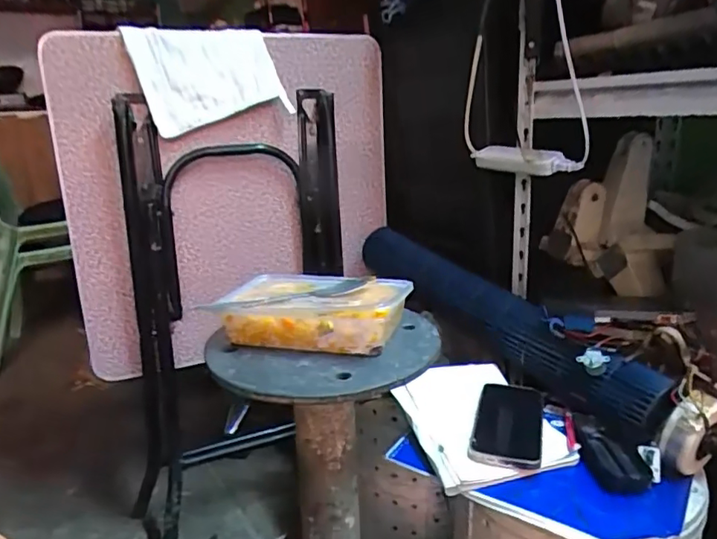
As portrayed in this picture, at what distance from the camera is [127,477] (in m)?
1.611

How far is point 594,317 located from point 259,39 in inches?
24.47

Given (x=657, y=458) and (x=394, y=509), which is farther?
(x=394, y=509)

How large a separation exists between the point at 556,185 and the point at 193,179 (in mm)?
602

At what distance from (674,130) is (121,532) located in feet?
4.303

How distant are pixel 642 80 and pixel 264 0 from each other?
149.1 cm

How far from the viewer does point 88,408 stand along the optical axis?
1.779m

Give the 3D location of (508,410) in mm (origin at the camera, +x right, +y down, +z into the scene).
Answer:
(203, 191, 748)

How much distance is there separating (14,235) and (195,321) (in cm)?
105.1

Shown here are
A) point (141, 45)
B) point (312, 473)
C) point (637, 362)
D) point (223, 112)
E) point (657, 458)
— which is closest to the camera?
point (312, 473)

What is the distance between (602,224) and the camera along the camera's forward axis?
38.23 inches

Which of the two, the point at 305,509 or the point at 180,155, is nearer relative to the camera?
the point at 305,509

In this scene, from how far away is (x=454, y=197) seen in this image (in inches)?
37.18

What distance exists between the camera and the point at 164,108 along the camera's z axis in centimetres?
86.9

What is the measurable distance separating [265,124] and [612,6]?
1.837ft

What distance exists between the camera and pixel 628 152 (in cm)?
90.7

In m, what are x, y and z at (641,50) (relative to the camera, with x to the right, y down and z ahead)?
(0.358, -0.276, 0.698)

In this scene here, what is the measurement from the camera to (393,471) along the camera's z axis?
0.837m

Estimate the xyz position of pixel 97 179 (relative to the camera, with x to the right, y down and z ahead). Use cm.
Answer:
(-41.5, -14.3, 87.6)

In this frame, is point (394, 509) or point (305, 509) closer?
point (305, 509)

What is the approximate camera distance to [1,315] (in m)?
1.792

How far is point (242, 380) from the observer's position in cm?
44.3

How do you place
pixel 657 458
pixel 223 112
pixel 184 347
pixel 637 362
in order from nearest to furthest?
pixel 657 458 < pixel 637 362 < pixel 223 112 < pixel 184 347
